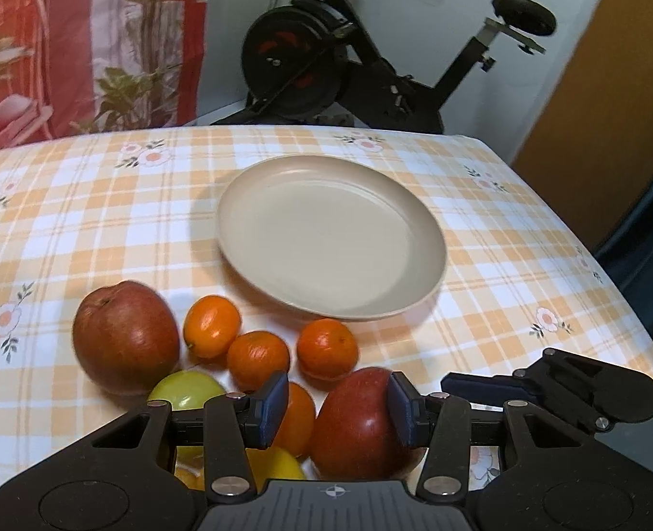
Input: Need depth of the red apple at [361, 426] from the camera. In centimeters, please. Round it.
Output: Around 13 cm.
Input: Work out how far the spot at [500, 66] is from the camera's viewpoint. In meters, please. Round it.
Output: Around 1.09 m.
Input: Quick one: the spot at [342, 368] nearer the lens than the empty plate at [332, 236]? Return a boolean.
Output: True
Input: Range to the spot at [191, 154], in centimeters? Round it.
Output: Around 37 cm.
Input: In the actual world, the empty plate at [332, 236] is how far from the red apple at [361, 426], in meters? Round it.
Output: Around 0.20 m.
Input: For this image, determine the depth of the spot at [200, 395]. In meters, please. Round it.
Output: Around 0.16 m.
